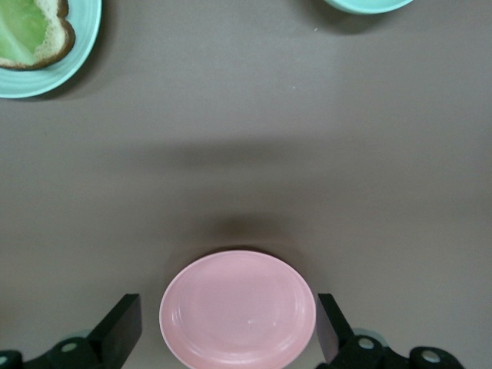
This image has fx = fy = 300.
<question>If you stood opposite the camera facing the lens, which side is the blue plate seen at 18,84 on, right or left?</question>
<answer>right</answer>
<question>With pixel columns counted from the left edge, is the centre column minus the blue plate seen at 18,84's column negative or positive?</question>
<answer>positive</answer>
